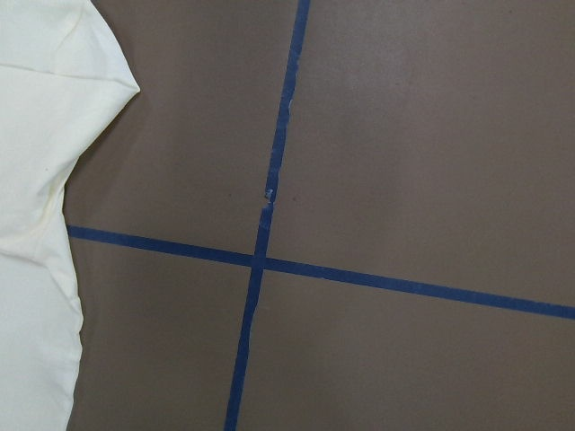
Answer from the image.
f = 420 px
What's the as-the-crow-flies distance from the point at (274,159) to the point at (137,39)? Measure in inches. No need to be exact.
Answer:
Approximately 6 in.
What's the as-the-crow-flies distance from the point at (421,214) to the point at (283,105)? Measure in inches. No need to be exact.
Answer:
Approximately 6 in.
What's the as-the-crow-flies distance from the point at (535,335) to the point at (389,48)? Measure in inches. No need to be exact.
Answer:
Approximately 11 in.
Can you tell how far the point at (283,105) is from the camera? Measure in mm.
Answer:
Approximately 352 mm.
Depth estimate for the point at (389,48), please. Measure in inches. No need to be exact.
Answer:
Approximately 14 in.
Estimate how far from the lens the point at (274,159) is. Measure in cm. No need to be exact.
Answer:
Approximately 35 cm.
